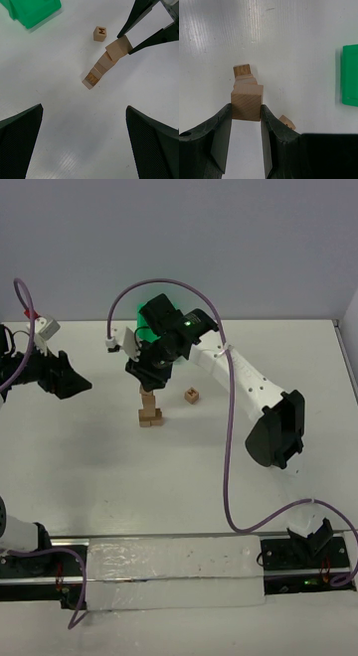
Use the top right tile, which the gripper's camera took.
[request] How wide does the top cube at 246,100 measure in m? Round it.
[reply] 0.03
